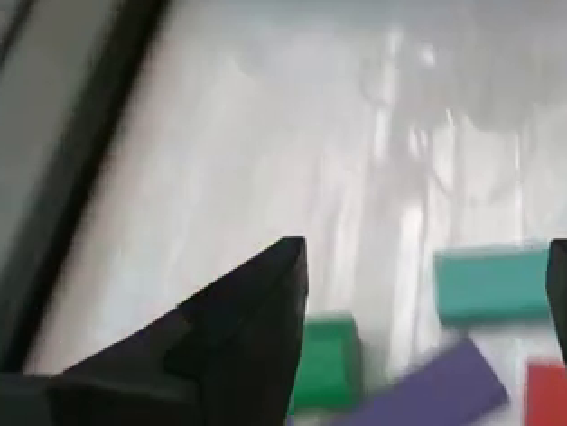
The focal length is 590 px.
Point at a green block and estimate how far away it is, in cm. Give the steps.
Location: (329, 376)
Opposite edges: (320, 319), (327, 408)
Apparent span = sqrt((327 - 320)^2 + (408 - 319)^2) = 89 px
Physical span: about 3.0 cm
Depth = focal length * physical span / apparent span = 590 * 3.0 / 89 = 19.9 cm
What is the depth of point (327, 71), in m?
0.295
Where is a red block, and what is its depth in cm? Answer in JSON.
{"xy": [555, 416], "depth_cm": 18.5}
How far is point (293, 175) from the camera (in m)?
0.271
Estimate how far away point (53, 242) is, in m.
0.272
